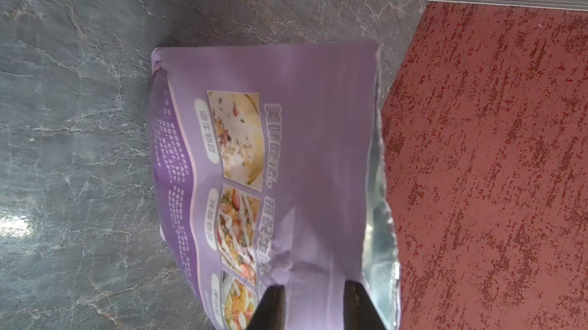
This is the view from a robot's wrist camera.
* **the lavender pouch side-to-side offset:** Left 0.8 inches.
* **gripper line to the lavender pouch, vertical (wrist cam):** Up 1.1 inches.
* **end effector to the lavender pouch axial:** 2.0 inches.
